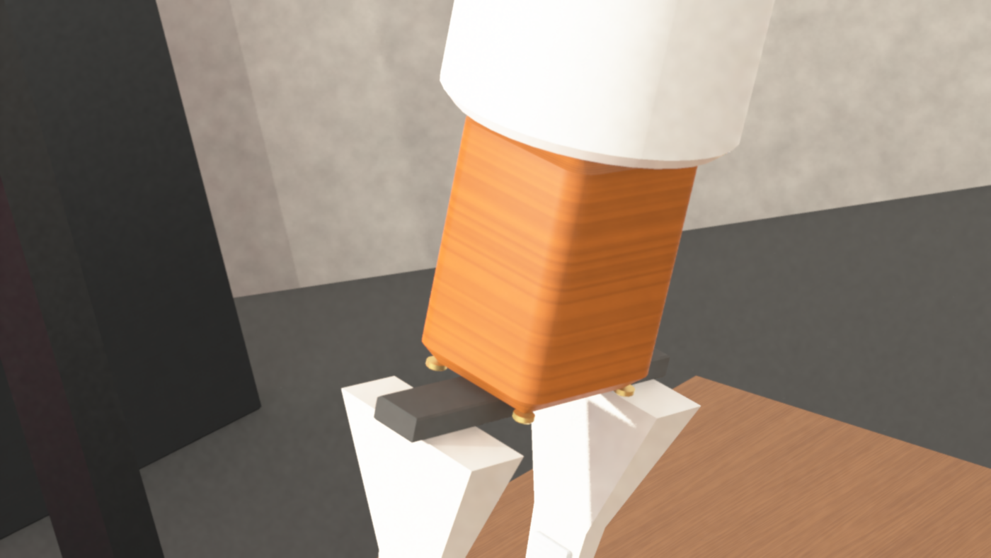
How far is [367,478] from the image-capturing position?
0.491m

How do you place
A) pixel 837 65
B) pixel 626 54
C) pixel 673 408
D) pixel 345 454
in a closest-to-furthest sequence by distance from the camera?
pixel 626 54 < pixel 673 408 < pixel 345 454 < pixel 837 65

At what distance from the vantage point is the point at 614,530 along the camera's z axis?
1.133m

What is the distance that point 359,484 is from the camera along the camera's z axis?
3.048m

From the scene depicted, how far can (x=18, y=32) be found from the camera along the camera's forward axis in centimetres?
296.8

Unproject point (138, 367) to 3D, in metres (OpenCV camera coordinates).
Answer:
(-0.526, 0.131, 3.189)

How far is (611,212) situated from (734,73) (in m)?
0.040

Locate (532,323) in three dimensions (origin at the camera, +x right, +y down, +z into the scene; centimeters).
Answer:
(0.8, 1.0, 46.6)

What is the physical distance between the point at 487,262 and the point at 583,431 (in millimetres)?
67

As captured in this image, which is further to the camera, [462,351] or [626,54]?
[462,351]

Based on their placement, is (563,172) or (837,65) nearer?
(563,172)

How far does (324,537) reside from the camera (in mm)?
2922

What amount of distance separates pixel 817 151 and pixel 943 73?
0.242 m

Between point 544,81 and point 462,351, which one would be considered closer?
point 544,81

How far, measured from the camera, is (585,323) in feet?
1.551

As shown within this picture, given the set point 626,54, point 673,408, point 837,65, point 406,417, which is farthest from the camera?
point 837,65

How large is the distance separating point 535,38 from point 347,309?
3219mm

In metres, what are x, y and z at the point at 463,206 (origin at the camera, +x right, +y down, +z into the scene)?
(-0.007, -0.016, 0.476)

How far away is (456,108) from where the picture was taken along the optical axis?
142.67 inches

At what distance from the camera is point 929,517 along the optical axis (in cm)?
108.4

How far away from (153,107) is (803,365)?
1010 millimetres

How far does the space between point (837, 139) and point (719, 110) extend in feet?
10.476

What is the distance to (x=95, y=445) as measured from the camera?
1837 mm
